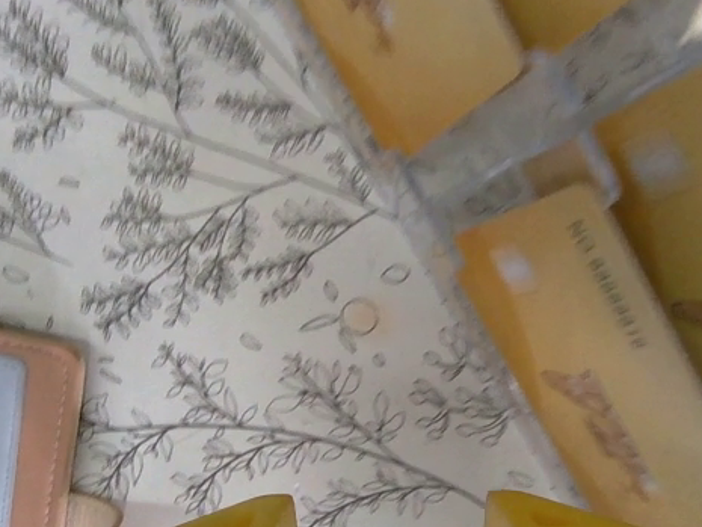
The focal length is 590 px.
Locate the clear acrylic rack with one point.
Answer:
(562, 101)

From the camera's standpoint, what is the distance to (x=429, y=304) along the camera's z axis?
0.471ft

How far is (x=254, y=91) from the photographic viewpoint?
142 mm

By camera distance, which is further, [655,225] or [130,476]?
[130,476]

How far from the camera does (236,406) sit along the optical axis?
0.492 ft

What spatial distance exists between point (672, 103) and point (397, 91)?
2.01 inches

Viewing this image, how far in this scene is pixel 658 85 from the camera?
0.277 feet

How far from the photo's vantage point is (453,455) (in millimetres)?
147

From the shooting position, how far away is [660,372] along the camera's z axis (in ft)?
0.314

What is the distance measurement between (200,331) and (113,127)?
0.174 feet

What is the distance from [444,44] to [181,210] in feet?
0.253

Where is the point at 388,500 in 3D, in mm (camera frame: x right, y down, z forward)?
(10, 61, 149)

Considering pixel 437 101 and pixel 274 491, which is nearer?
pixel 437 101

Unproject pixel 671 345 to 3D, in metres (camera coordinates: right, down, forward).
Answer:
(0.052, 0.013, 0.091)

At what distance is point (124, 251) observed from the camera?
14.8cm

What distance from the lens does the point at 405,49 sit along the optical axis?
0.109 m

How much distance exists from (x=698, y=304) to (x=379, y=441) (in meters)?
0.083
